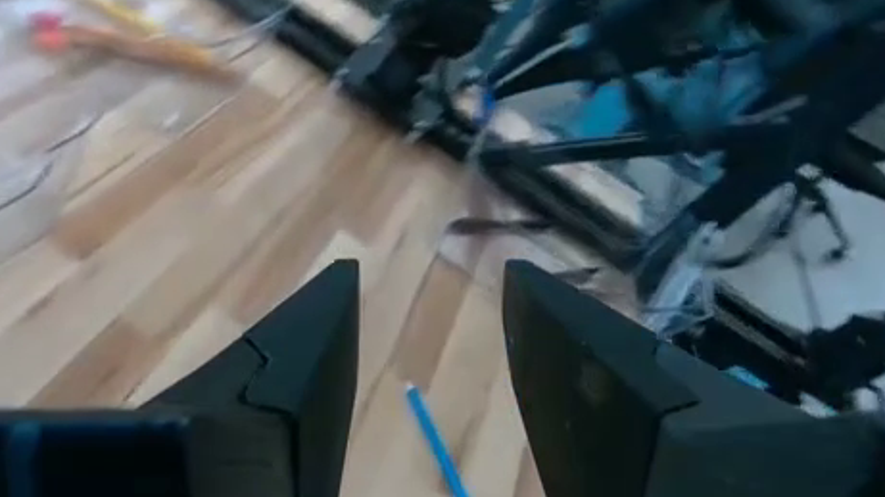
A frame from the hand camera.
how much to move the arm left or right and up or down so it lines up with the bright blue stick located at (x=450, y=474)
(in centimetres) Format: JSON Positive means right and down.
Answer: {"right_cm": 3.6, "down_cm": 29.2}
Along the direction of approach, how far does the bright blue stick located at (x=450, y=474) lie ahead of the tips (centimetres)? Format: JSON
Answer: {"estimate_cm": 25.0}
